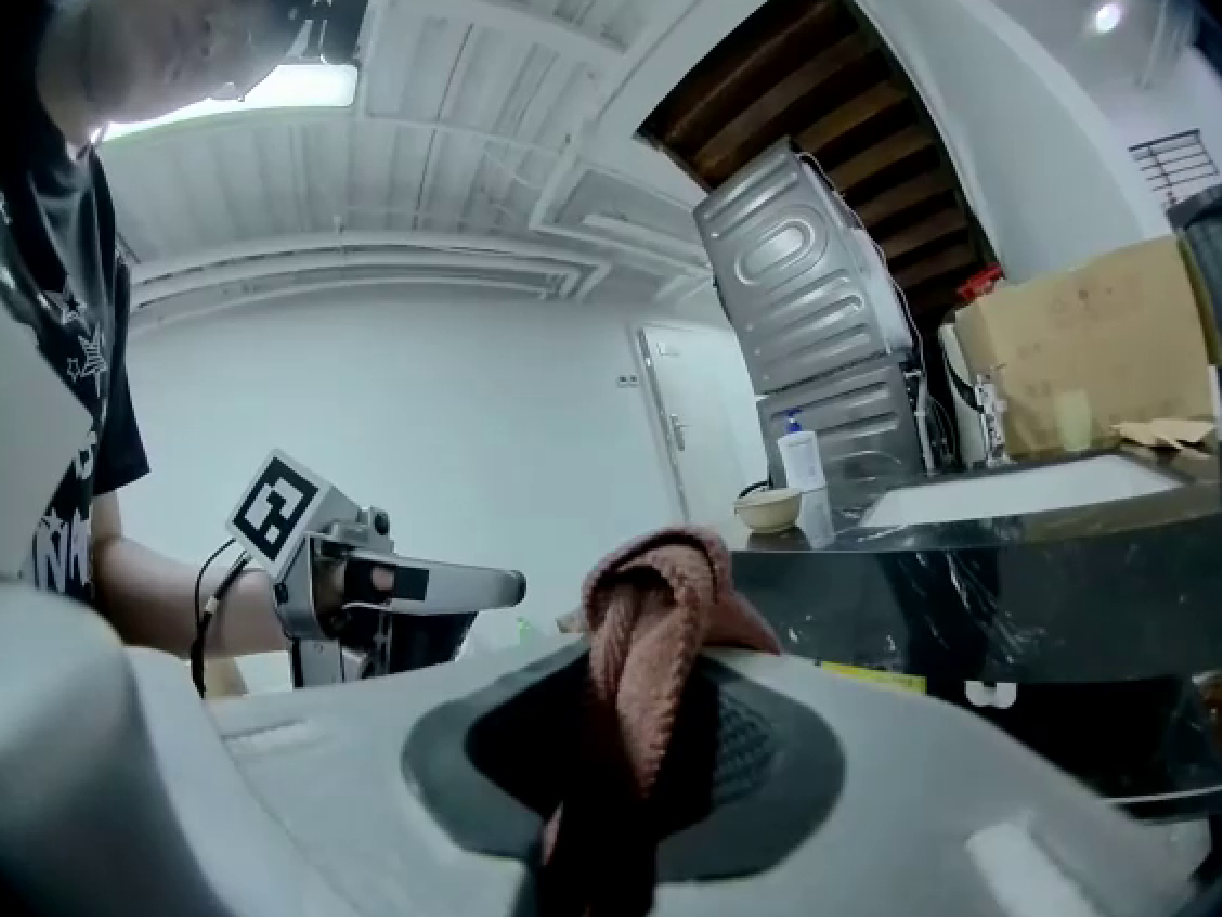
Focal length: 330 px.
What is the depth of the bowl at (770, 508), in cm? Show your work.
Real span ≈ 9.8 cm
Edges: (735, 510), (800, 510)
Apparent span = 800 − 735 = 65 px
Depth = focal length × real span / apparent span = 330 × 9.8 / 65 = 49.8 cm
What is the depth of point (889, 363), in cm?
76.2
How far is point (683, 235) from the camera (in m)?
2.28
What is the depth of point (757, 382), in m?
1.12
